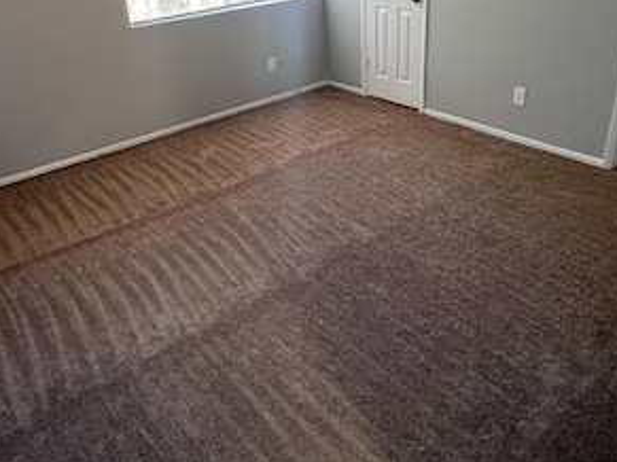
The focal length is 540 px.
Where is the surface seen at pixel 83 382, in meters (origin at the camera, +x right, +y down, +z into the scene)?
(-0.84, 0.55, 2.09)

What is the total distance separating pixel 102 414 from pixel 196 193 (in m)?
1.62

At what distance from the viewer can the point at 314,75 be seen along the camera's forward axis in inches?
191

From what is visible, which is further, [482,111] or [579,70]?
[482,111]

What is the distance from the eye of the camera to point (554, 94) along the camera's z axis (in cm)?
333

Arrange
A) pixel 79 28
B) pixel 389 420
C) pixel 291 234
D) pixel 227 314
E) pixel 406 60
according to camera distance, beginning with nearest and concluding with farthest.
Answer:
pixel 389 420
pixel 227 314
pixel 291 234
pixel 79 28
pixel 406 60

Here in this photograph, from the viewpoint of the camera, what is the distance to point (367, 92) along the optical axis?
4644mm

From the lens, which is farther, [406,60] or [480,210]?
[406,60]

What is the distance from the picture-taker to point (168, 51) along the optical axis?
12.9 ft

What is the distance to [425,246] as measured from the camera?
106 inches

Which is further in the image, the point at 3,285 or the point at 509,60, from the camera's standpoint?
the point at 509,60

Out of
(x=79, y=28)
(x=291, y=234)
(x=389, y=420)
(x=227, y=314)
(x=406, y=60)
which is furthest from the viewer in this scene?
(x=406, y=60)

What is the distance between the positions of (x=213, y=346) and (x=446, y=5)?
2.90 meters

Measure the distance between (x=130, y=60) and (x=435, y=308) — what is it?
280 cm

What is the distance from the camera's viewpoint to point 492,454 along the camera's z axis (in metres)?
1.74

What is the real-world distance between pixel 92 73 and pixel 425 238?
8.29 feet

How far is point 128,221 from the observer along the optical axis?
3089 mm

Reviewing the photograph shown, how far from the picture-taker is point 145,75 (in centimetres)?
388

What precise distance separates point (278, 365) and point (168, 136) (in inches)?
101

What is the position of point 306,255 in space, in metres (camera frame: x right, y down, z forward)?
(-0.01, 0.10, 2.70)

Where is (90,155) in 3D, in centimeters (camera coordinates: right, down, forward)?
(-156, -57, 386)

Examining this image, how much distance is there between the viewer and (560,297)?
231 centimetres

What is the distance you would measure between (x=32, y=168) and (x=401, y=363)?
9.44 ft
